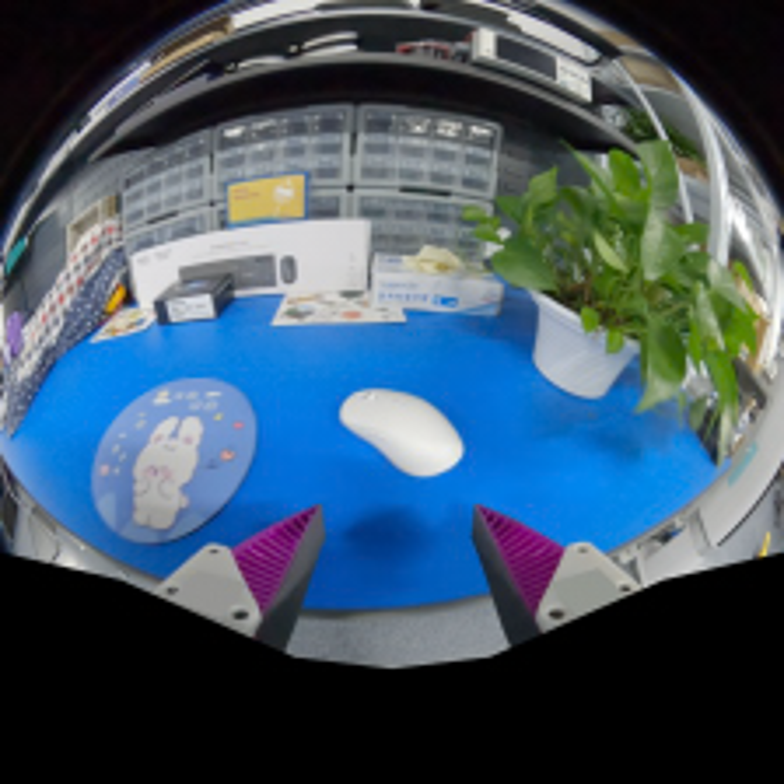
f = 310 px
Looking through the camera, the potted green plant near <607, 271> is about twenty-five centimetres away.
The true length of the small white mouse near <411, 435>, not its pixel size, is eleven centimetres.
